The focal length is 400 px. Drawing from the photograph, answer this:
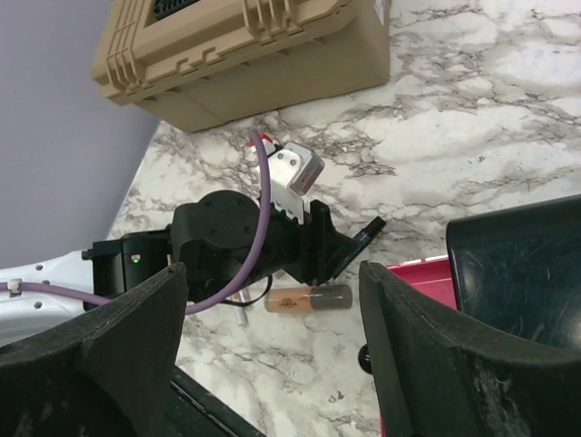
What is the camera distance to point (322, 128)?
611 millimetres

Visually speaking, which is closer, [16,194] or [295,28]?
[295,28]

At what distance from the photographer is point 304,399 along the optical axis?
0.493 m

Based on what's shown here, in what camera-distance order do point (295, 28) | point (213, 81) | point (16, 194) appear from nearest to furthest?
1. point (295, 28)
2. point (213, 81)
3. point (16, 194)

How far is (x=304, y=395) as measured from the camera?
495mm

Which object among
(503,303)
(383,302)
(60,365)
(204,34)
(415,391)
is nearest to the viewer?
(60,365)

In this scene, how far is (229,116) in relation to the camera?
702mm

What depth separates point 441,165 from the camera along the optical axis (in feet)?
1.619

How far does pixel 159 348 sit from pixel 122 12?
65.0 cm

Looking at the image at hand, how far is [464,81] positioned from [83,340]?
549mm

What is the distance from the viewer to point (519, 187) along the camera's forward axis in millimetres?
438

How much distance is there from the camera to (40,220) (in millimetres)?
760

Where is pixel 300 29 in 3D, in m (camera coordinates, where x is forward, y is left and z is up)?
(0.448, -0.012, 0.214)

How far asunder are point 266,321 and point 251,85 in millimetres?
347

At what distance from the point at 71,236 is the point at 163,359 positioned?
81.3 cm

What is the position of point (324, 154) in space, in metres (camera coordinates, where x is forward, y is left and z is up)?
(0.594, -0.051, 0.096)

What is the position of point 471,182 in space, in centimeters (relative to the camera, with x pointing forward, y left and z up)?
(46.8, -21.5, 4.3)

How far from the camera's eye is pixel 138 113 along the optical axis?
0.863m

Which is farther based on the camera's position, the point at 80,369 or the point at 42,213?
the point at 42,213

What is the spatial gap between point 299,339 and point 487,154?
0.328 metres

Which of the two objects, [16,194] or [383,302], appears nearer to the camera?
[383,302]

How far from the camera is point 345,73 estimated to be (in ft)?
1.804

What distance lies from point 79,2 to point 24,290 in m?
0.625
